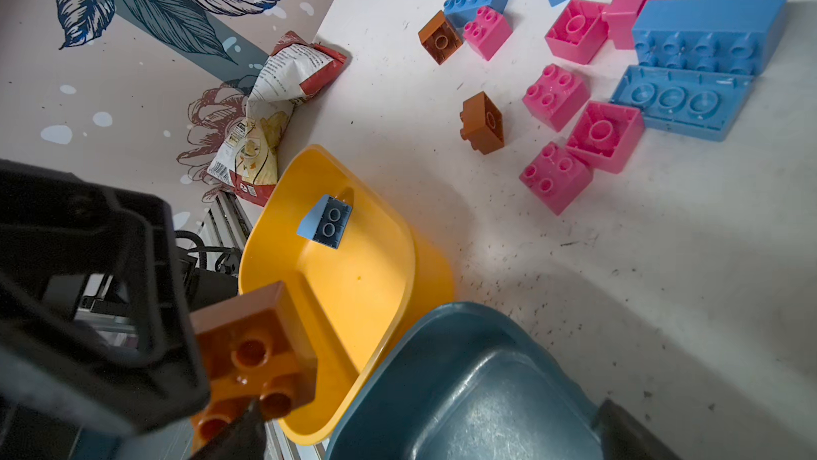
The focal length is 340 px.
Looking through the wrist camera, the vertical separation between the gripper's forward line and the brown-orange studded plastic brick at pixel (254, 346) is 0.7 inches up.
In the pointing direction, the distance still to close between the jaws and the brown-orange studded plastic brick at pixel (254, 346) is 0.4 inches.
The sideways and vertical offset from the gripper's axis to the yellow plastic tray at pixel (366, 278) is 2.4 inches to the left and 3.9 inches down.
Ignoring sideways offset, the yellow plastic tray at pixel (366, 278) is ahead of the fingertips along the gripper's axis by 8.2 inches.
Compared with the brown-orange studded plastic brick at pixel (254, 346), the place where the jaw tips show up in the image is lower.
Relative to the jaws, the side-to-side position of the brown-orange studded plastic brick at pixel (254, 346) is 2.0 inches to the left.
